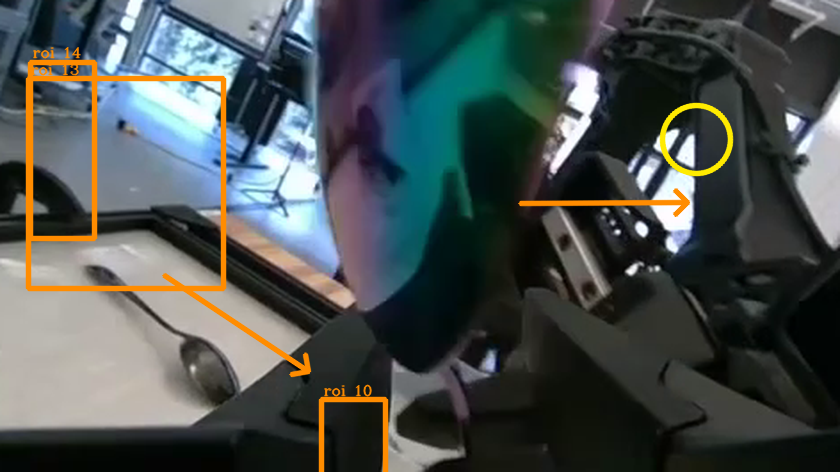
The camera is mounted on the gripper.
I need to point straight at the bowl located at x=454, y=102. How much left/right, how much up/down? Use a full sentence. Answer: The alignment correction needed for the bowl located at x=454, y=102 in the end effector's frame is 0.004m left and 0.044m up.
